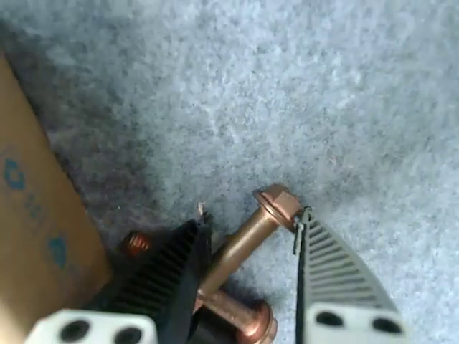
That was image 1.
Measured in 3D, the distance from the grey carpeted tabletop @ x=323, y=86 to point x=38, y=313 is 9.8 cm.
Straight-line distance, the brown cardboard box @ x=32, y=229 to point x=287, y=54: 8.3 cm.
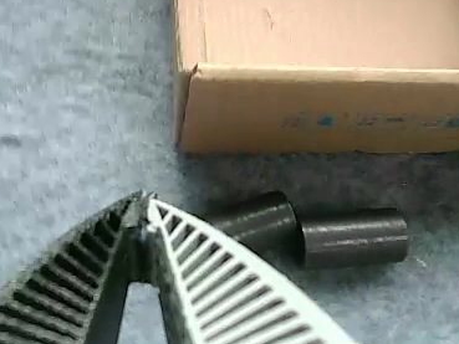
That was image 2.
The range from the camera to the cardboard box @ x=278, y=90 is 16.0 cm.
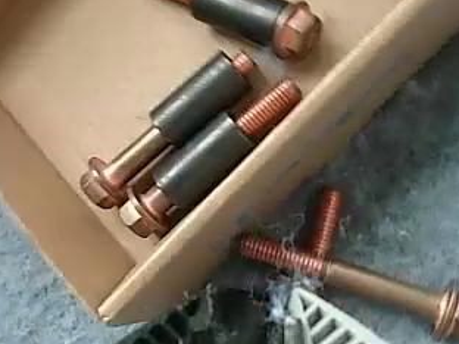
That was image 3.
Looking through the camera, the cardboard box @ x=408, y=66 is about 20.8 cm away.
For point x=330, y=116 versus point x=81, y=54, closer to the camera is point x=330, y=116.
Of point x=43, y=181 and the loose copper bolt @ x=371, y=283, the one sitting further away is point x=43, y=181.
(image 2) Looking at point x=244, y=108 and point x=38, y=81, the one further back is point x=38, y=81.
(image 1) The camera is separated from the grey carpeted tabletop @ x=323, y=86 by 10.6 cm.
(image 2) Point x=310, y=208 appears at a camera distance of 19.9 cm.
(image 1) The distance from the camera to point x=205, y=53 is 9.5 cm.
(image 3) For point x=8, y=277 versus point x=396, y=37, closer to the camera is point x=396, y=37.
